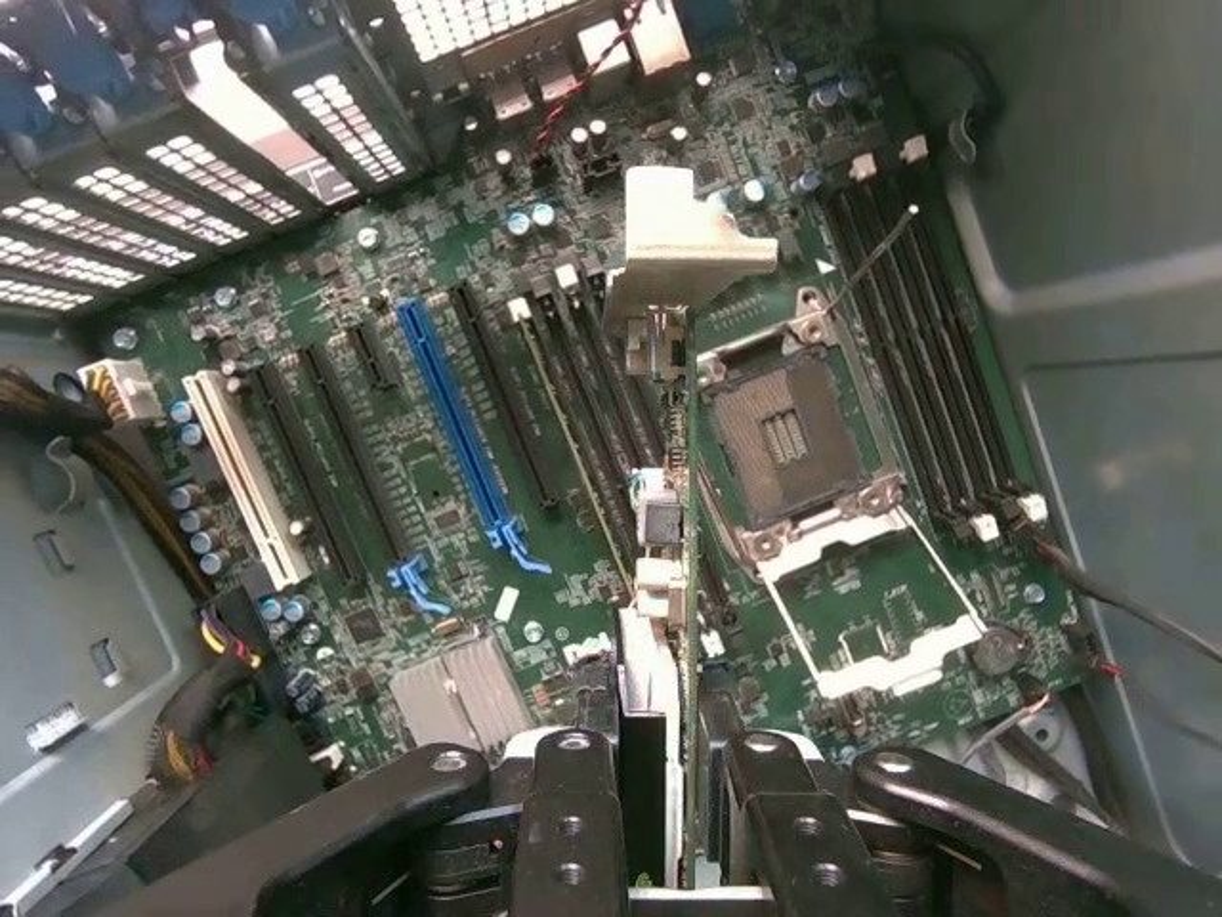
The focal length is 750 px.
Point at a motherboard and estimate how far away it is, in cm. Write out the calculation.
Position in the image: (422, 405)
Edge pixels: (219, 590), (988, 333)
Apparent size = √((988 − 219)² + (590 − 333)²) = 811 px
True size ≈ 32.1 cm
Depth = focal length × true size / apparent size = 750 × 32.1 / 811 = 29.7 cm
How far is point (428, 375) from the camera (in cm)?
28.1
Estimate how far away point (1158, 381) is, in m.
0.224
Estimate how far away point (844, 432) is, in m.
0.295
